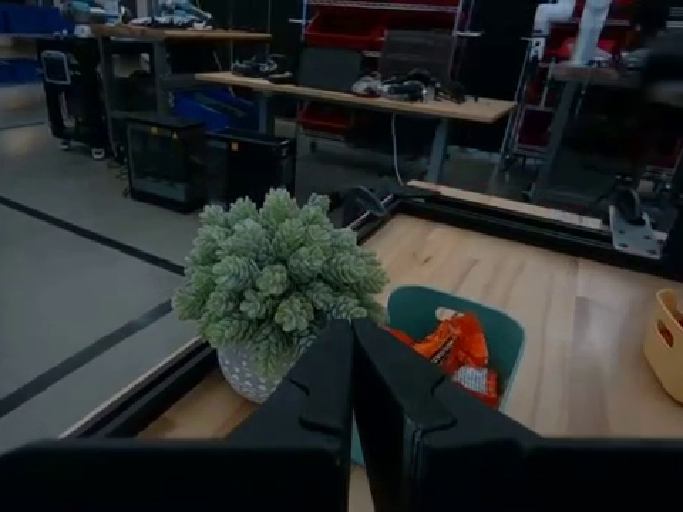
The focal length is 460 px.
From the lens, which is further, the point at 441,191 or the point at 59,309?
the point at 59,309

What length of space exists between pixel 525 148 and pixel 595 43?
151.9 centimetres

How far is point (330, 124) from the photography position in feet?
11.463

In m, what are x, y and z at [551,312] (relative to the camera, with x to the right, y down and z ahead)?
(0.217, 0.058, 0.496)

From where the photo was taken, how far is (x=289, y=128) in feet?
12.058

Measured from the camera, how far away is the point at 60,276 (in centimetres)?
198.6

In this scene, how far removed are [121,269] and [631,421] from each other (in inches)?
84.74

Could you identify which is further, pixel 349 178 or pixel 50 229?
pixel 349 178

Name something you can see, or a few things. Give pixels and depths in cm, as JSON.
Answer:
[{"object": "orange packets", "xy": [453, 349], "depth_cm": 30.3}]

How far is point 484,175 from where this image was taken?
358.4cm

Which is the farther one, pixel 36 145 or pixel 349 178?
pixel 36 145

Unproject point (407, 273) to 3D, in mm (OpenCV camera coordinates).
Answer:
(75, 20, 540)

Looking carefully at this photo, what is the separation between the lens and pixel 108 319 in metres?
1.750

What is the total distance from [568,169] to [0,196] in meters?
3.634

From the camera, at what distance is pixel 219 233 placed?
29.2cm

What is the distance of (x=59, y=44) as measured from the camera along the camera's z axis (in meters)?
3.329

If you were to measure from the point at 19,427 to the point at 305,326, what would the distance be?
140.7 cm

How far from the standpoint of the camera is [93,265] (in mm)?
2106
